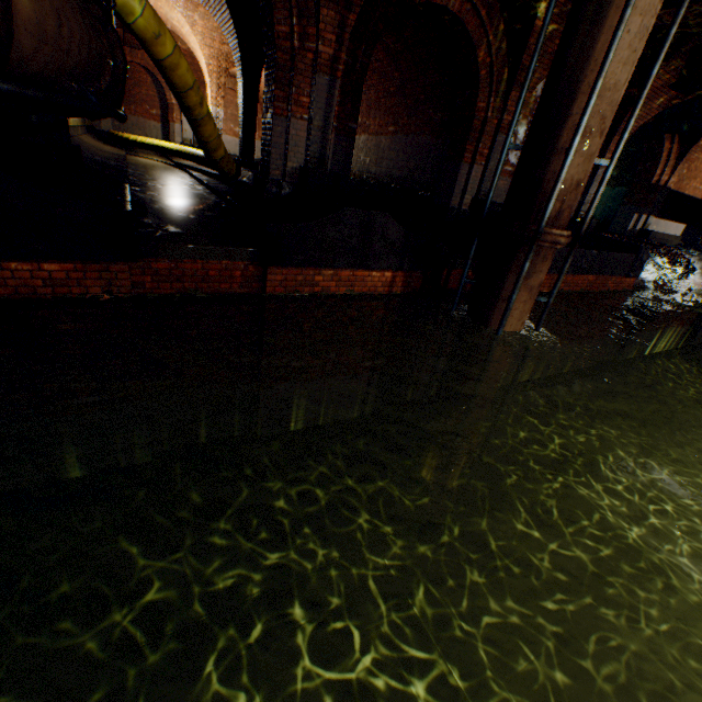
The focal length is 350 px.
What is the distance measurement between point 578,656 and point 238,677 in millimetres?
5231

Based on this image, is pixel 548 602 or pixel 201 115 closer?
pixel 201 115

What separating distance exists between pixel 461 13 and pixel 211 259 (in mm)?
7429

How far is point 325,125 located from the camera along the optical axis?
6.84m

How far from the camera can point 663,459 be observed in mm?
10508

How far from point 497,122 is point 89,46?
8.76 metres

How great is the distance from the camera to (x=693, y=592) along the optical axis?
22.1 feet

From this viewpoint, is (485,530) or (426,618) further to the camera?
(485,530)

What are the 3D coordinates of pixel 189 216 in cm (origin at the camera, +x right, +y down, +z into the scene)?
(-258, -214, 560)

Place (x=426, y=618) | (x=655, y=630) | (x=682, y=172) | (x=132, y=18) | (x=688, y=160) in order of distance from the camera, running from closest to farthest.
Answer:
1. (x=132, y=18)
2. (x=426, y=618)
3. (x=655, y=630)
4. (x=688, y=160)
5. (x=682, y=172)

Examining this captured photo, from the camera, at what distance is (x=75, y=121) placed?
40.9 feet

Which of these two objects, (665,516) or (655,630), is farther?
(665,516)

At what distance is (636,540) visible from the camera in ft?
25.2

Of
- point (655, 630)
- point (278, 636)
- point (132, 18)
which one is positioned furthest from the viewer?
point (655, 630)

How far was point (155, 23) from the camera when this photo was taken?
172 inches

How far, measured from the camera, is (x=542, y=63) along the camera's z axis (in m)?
8.07

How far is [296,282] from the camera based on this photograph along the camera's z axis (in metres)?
5.88

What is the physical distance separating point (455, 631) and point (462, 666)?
17.2 inches

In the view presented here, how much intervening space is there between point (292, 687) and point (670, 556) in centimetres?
821

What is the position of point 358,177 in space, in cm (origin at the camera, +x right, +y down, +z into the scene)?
(29, -716, 1445)

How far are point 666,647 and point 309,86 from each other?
11.6m

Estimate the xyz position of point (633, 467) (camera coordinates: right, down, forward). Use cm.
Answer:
(813, 336, 1011)

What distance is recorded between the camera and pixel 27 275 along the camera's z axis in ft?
13.6
